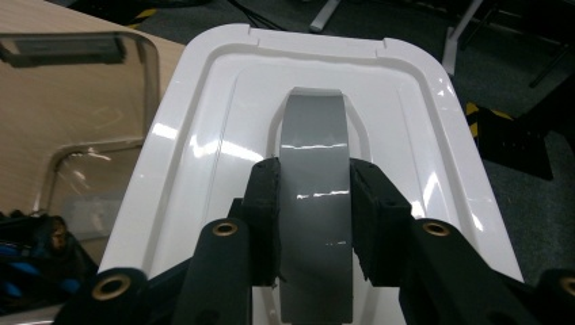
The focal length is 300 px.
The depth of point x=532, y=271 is 100.1 centimeters.
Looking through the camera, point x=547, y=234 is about 108.7 centimeters away.
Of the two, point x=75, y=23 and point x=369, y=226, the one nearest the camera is point x=369, y=226.
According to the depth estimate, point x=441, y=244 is 6.4 centimeters from the camera.
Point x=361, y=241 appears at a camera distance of 8.5 centimeters.
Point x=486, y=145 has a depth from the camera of 129.5 centimeters.
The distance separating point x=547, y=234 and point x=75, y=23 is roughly 152.4 centimeters.
